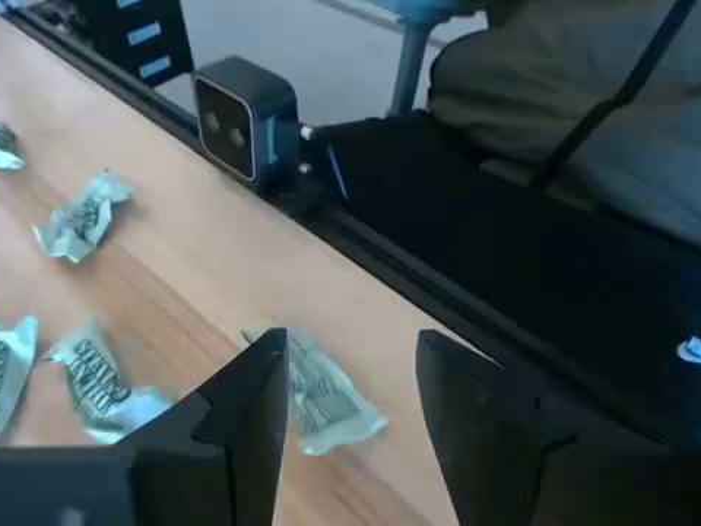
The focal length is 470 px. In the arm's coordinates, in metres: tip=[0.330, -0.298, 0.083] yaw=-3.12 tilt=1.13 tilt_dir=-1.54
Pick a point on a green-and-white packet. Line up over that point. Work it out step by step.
Green-and-white packet: at (338, 418)
Where the gripper would land: (345, 464)
Gap right in the picture ≈ -0.002 m
Gap up in the picture ≈ 0.013 m
Picture right, in the arm's axes = (cos(yaw), sin(yaw)) = (cos(-3.12), sin(-3.12)) = (-1.000, -0.022)
Picture up, in the arm's axes = (-sin(yaw), cos(yaw)) = (0.022, -1.000)
Move = gap right * picture right + gap up * picture up = -0.002 * (-1.000, -0.022) + 0.013 * (0.022, -1.000) = (0.002, -0.013) m
Goal = tip + move = (0.330, -0.298) + (0.002, -0.013) = (0.332, -0.311) m
Distance to move = sqrt(0.002^2 + (-0.013)^2) = 0.013 m
Lined up to begin with (within 0.02 m)? 0.013 < 0.02, so yes
